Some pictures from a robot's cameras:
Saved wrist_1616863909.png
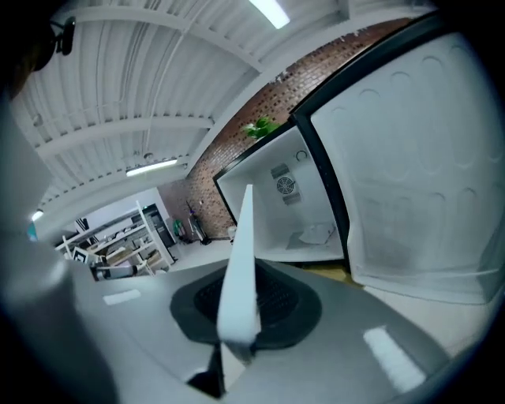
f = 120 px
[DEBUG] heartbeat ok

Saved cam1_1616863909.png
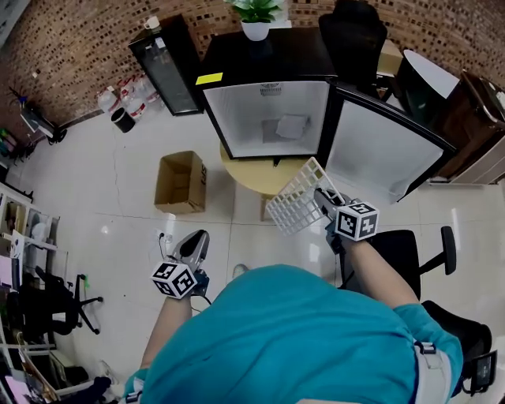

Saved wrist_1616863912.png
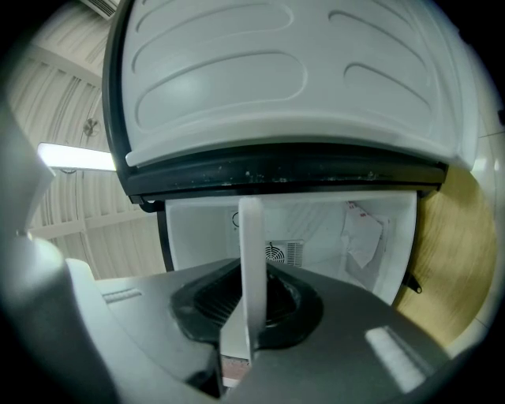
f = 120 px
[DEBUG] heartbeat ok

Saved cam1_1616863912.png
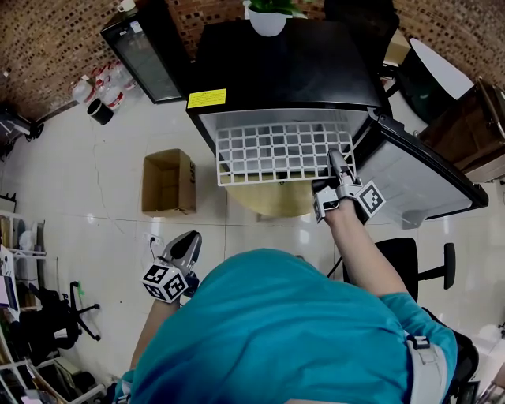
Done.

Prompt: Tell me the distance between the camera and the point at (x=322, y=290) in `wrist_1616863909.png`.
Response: 0.048 m, roughly.

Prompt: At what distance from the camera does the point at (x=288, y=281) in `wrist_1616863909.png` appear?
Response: The camera is 0.059 m from the point at (x=288, y=281) in `wrist_1616863909.png`.

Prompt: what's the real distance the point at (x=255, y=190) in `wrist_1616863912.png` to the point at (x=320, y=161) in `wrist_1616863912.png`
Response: Looks like 0.046 m.

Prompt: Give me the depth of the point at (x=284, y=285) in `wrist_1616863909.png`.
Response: About 0.057 m from the camera.

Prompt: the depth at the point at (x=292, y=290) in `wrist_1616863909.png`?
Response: Maybe 0.052 m.

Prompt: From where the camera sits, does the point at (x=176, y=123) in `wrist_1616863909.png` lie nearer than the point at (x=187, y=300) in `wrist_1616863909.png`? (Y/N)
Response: N

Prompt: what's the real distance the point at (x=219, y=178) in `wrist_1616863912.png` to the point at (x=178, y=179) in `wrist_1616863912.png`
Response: Looks like 0.032 m.

